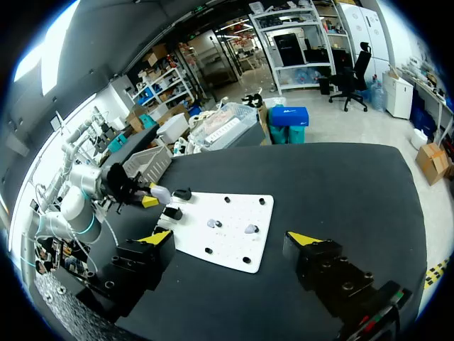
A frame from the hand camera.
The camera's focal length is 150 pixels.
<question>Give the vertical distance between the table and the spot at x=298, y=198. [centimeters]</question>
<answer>about 0.0 centimetres</answer>
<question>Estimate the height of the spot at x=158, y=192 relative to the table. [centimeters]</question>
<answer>about 9.8 centimetres</answer>
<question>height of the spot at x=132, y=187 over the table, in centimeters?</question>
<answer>about 12.4 centimetres</answer>
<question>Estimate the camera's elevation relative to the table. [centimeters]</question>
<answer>about 26.6 centimetres</answer>
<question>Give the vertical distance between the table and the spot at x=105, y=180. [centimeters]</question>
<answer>about 19.9 centimetres</answer>
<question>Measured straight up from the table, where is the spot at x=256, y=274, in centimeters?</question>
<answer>about 0.0 centimetres</answer>
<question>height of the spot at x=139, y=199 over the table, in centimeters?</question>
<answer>about 11.1 centimetres</answer>
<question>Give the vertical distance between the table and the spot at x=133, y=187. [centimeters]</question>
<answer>about 12.1 centimetres</answer>
